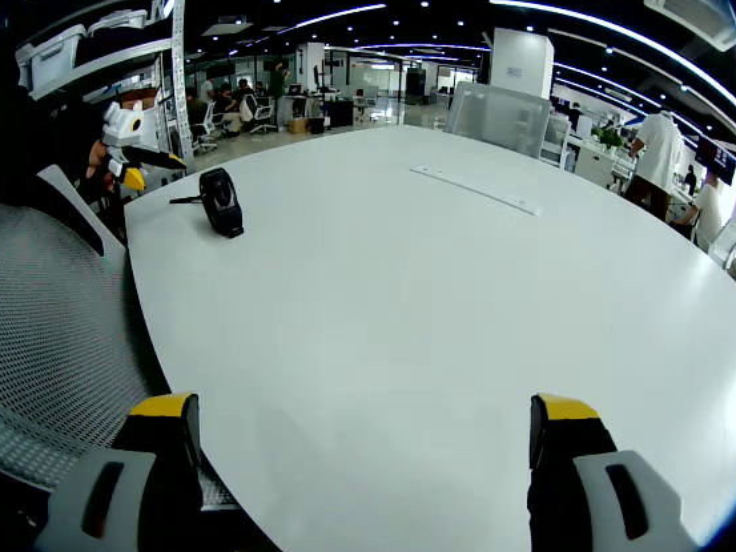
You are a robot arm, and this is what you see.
Quick one: depth of the spot at pixel 357,252?
13.8 in
Depth reading at the tape measure at 222,200?
13.9 in
Estimate the camera's range to the spot at pixel 461,393.
8.0 in
Please tell me whether the spot at pixel 446,226 or the spot at pixel 232,432 is farther from the camera.
the spot at pixel 446,226
